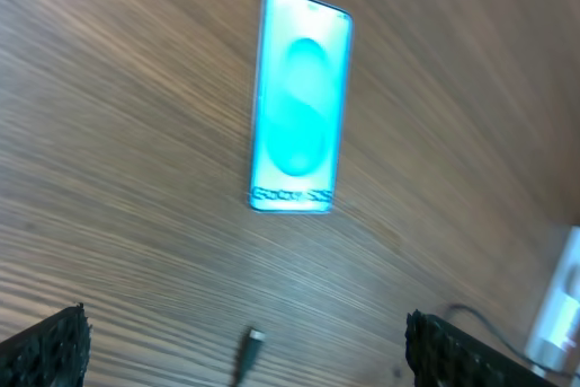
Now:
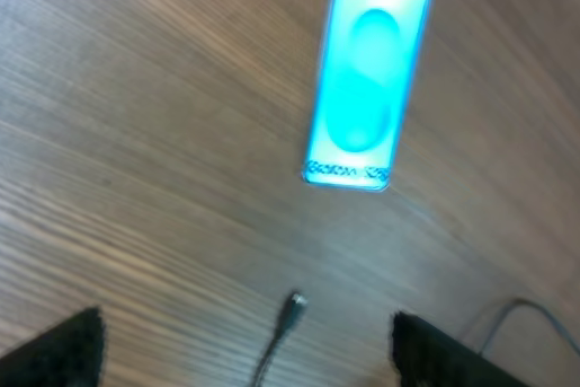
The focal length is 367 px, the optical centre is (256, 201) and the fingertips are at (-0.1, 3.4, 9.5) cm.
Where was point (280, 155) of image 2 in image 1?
[225, 183]
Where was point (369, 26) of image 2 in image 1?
[300, 54]
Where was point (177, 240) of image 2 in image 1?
[118, 286]
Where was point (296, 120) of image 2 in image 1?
[238, 146]
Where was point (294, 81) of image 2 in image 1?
[233, 108]
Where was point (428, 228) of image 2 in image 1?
[371, 245]
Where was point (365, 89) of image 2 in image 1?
[302, 114]
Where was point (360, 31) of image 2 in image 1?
[293, 58]
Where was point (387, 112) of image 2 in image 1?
[325, 135]
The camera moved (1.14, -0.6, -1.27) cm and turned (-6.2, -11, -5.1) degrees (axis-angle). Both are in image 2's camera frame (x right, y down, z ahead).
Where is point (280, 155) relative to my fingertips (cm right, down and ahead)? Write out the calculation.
In image 1: (225, 183)
Lens distortion: small
Corrected for the turn = (225, 183) rotated by (6.2, 11, 5.1) degrees = (299, 143)
Shift in x = 299 - 280 = 19 px
Pixels from centre = 299 - 256 = 43 px
Depth = (focal length * move right - pixels from centre * move ahead) / shift = (367 * 1.14 - 43 * (-1.27)) / 19 = (418.38 - (-54.61)) / 19 = 472.99 / 19 = 24.9 cm
Right of the camera = (x - centre x) * depth / focal length = (280 - 256) * 24.9 / 367 = 1.6 cm
Down from the camera = (y - centre y) * depth / focal length = (155 - 201) * 24.9 / 367 = -3.1 cm
Offset = (right, down, depth) - fingertips = (1.6, -3.1, 24.9) - (-0.1, 3.4, 9.5) = (1.7, -6.5, 15.4) cm
Would the fingertips close on that exact spot? no
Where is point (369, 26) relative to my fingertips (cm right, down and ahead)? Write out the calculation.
In image 1: (300, 54)
Lens distortion: small
Corrected for the turn = (300, 54) rotated by (6.2, 11, 5.1) degrees = (395, 5)
Shift in x = 395 - 369 = 26 px
Pixels from centre = 395 - 256 = 139 px
Depth = (focal length * move right - pixels from centre * move ahead) / shift = (367 * 1.14 - 139 * (-1.27)) / 26 = (418.38 - (-176.53)) / 26 = 594.91 / 26 = 22.9 cm
Right of the camera = (x - centre x) * depth / focal length = (369 - 256) * 22.9 / 367 = 7.1 cm
Down from the camera = (y - centre y) * depth / focal length = (26 - 201) * 22.9 / 367 = -10.9 cm
Offset = (right, down, depth) - fingertips = (7.1, -10.9, 22.9) - (-0.1, 3.4, 9.5) = (7.2, -14.3, 13.4) cm
Would the fingertips close on that exact spot? no
